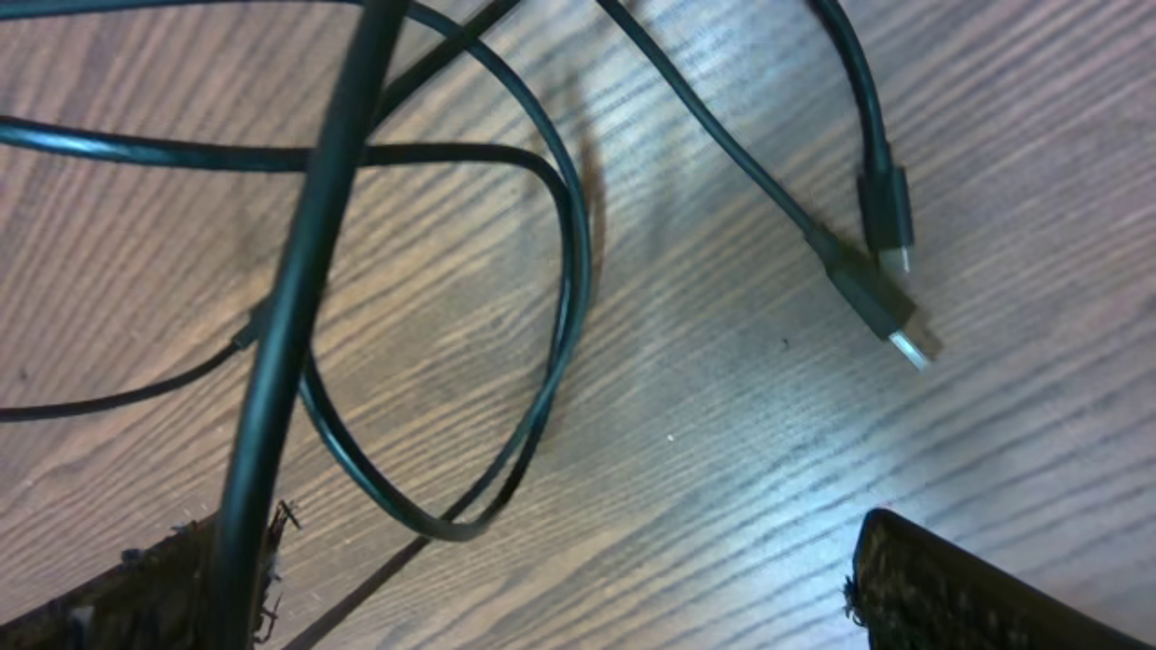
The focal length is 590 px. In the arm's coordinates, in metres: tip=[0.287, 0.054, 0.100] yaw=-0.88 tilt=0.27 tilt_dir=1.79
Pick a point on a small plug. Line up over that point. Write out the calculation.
Small plug: pixel (876, 298)
Where the gripper would land: (653, 330)
Offset right in the picture ≈ 0.066 m
Offset up in the picture ≈ 0.018 m
Picture right, in the arm's axes = (cos(yaw), sin(yaw)) = (cos(-0.88), sin(-0.88)) = (0.637, -0.771)
Picture up, in the arm's axes = (-sin(yaw), cos(yaw)) = (0.771, 0.637)
Move = offset right × picture right + offset up × picture up = 0.066 × (0.637, -0.771) + 0.018 × (0.771, 0.637) = (0.056, -0.039) m
Goal = tip + move = (0.287, 0.054) + (0.056, -0.039) = (0.343, 0.015) m
Distance to move = √(0.056² + (-0.039)²) = 0.068 m
Lined up to begin with (within 0.02 m)? 0.068 ≥ 0.02, so no
